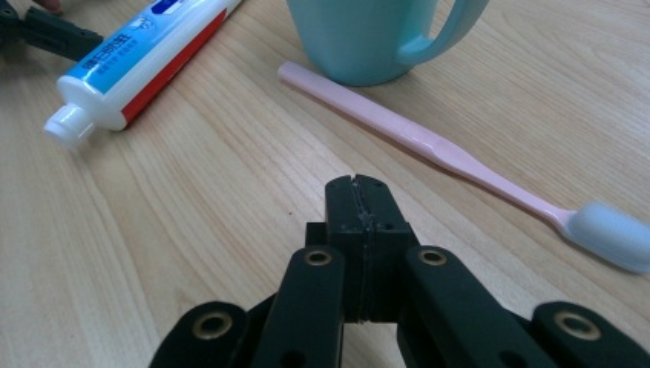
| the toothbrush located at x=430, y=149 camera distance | 15.0 centimetres. |
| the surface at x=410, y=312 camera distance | 7.2 centimetres. |
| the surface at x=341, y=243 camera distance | 7.6 centimetres. |
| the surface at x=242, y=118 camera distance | 18.7 centimetres. |
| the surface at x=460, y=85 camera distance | 17.6 centimetres. |
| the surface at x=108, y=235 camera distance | 16.0 centimetres. |
